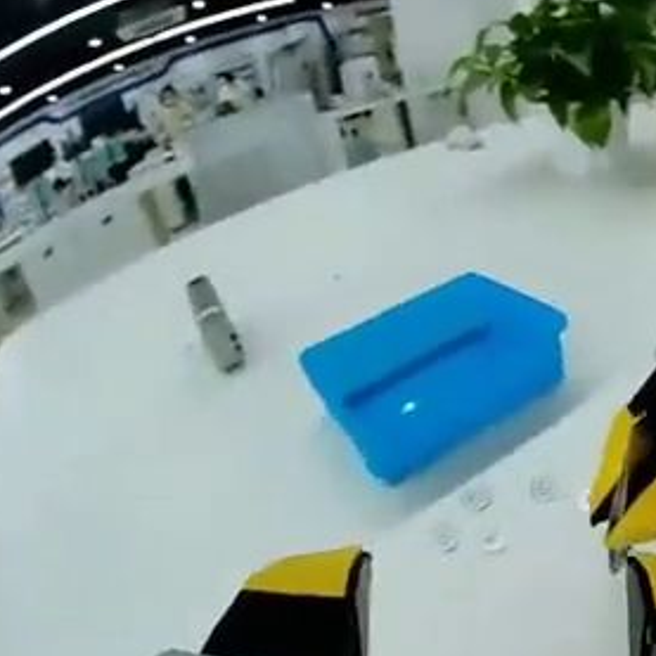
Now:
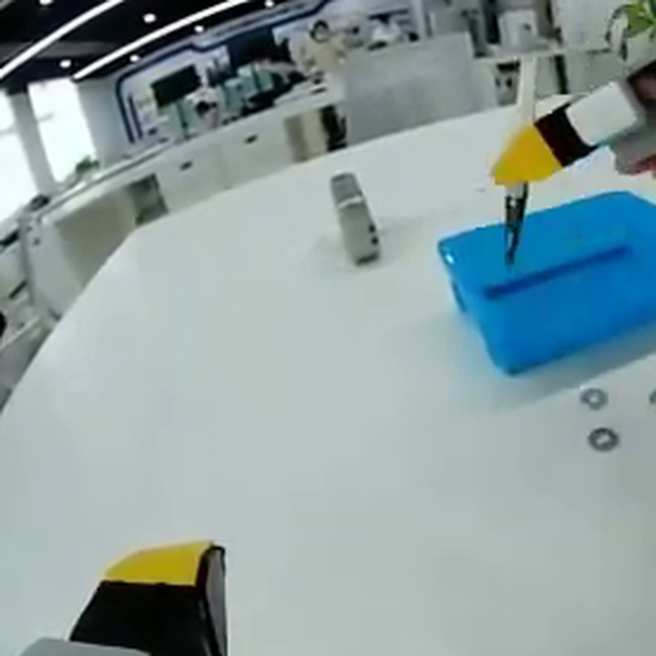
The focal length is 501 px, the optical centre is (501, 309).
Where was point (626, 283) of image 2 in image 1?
[487, 381]
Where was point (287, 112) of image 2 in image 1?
[141, 186]
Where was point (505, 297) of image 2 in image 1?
[374, 400]
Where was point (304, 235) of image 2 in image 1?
[169, 341]
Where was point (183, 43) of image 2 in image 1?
[38, 115]
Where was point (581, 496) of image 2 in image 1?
[480, 599]
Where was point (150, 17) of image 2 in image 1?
[5, 89]
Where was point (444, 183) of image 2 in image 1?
[298, 269]
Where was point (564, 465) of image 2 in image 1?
[459, 571]
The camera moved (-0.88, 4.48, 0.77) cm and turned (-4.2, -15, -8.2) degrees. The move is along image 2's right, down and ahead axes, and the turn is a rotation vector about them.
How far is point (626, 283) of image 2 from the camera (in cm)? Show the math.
In image 1: (487, 381)
Lens distortion: small
Without the rotation = (487, 381) rotated by (4.2, 15, 8.2) degrees = (612, 352)
Disparity in y = 352 - 283 = 69 px
Pixels from centre = 352 - 309 = 43 px
Depth = (focal length * move down - pixels from centre * move ahead) / disparity = (501 * 4.48 - 43 * 0.77) / 69 = (2244.48 - 33.11) / 69 = 2211.37 / 69 = 32.0 cm
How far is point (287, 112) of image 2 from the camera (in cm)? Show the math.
In image 1: (141, 186)
Lens distortion: too large to triangulate
Estimated depth ≈ 228.8 cm
